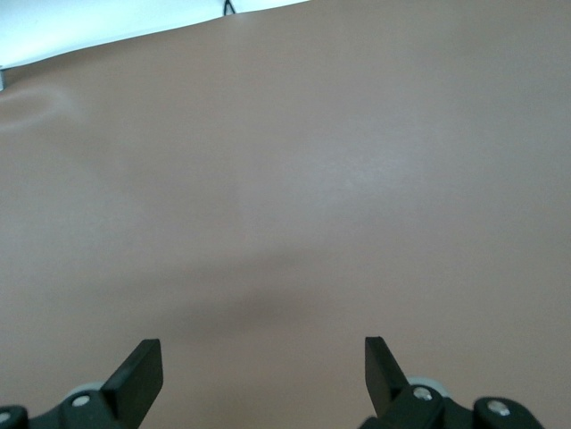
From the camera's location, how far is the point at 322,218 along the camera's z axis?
624 mm

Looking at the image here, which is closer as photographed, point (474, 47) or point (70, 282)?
point (474, 47)

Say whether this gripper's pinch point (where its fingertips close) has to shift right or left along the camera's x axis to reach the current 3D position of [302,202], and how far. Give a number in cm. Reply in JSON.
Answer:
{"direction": "right", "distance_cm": 3.7}

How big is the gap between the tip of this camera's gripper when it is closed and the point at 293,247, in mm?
465

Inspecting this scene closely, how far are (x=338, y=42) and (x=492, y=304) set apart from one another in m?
0.540

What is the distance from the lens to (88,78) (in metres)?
0.645

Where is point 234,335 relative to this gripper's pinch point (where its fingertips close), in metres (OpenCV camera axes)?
(-0.088, 0.162, 0.475)

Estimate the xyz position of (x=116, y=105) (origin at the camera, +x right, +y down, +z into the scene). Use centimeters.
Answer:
(-32.1, -20.6, 64.3)

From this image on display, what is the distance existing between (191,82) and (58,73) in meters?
0.259

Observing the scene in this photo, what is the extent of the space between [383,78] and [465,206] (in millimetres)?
269

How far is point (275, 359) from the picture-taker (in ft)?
2.083

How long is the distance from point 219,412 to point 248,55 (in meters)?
0.662

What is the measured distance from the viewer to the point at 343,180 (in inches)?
24.39

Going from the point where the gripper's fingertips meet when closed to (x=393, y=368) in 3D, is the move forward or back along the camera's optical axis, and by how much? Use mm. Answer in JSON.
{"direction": "back", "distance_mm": 45}

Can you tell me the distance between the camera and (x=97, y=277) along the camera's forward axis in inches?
25.70

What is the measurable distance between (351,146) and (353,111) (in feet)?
0.204

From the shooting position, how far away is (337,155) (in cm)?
61.9

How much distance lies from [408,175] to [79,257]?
2.069ft

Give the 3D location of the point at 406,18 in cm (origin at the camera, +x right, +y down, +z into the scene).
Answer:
(21.0, -34.8, 60.4)

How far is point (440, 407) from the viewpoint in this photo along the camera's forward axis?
0.098 metres

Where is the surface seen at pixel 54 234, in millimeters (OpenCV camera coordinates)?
(-446, 36, 656)

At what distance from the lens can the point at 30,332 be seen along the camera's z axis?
2.167ft

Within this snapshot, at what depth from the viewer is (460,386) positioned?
615 mm

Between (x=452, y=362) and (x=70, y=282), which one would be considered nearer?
(x=452, y=362)
